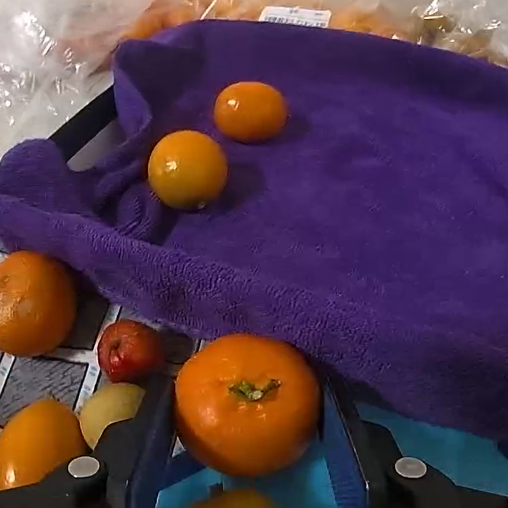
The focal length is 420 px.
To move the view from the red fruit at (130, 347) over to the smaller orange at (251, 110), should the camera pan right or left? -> Right
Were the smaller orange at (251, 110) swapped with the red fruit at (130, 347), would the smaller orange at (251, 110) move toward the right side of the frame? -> No
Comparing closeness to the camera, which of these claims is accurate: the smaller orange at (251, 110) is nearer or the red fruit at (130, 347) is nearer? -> The red fruit is nearer
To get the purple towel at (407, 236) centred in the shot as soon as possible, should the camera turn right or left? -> Right
